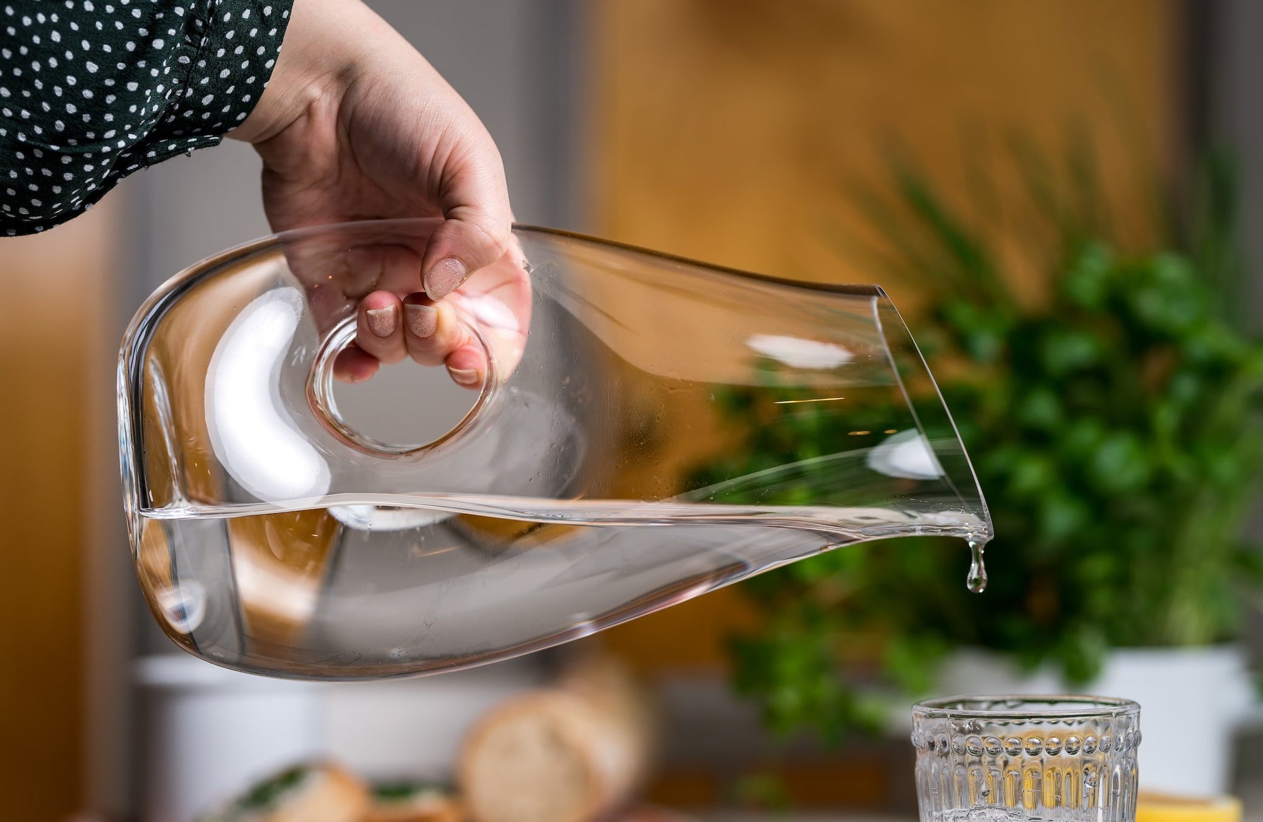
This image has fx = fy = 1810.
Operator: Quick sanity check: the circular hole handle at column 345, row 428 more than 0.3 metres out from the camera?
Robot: yes
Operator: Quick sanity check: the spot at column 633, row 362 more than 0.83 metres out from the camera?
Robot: no
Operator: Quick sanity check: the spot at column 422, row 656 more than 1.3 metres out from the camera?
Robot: no
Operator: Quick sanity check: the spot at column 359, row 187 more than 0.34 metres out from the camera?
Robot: yes
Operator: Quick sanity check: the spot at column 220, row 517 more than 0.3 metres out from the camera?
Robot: yes
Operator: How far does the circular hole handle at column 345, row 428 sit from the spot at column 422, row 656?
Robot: 8.5 centimetres
